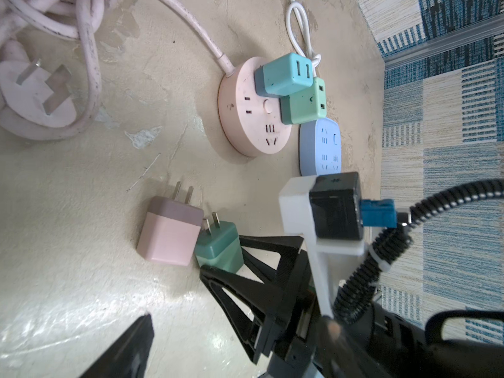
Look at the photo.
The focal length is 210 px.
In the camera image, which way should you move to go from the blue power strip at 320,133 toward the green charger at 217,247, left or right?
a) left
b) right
a
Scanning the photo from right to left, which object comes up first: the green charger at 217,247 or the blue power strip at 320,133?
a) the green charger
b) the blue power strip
b
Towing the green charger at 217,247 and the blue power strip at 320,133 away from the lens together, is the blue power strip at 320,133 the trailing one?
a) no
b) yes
a
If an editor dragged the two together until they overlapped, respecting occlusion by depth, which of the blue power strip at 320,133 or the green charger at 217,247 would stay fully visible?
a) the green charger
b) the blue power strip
a
